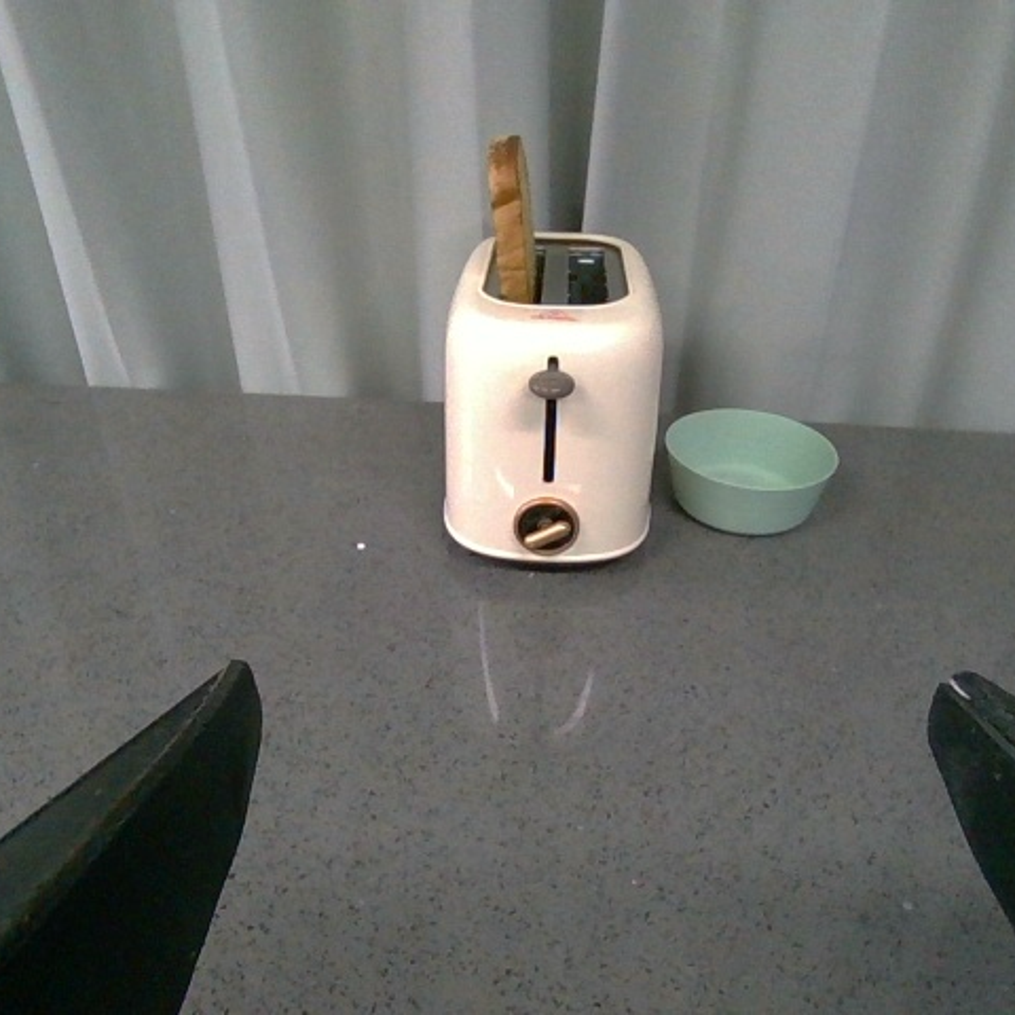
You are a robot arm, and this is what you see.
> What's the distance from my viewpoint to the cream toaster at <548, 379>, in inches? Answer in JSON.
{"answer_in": 17.7}
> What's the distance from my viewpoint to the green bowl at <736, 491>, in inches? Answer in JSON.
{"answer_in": 21.8}
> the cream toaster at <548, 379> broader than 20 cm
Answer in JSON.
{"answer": false}
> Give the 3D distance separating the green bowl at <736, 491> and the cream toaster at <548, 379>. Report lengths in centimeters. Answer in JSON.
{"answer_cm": 17.4}
